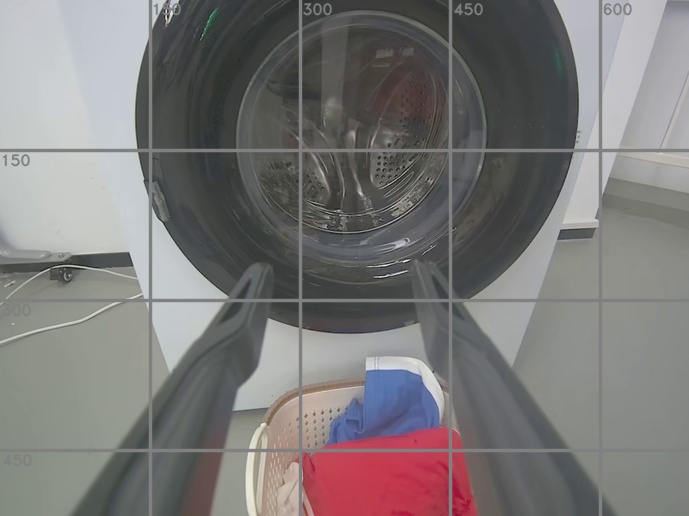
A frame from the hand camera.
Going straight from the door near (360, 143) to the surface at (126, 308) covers 83.0 cm.
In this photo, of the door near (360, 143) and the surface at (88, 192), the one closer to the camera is the door near (360, 143).
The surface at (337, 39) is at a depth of 36.7 cm.
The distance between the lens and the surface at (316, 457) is 52.7 cm.
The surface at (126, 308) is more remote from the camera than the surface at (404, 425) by 45.0 cm.
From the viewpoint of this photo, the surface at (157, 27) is 32.0 cm away.
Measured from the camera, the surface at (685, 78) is 127.8 cm away.
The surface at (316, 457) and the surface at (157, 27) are 56.8 cm apart.
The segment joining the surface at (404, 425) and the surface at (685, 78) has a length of 178.4 cm.
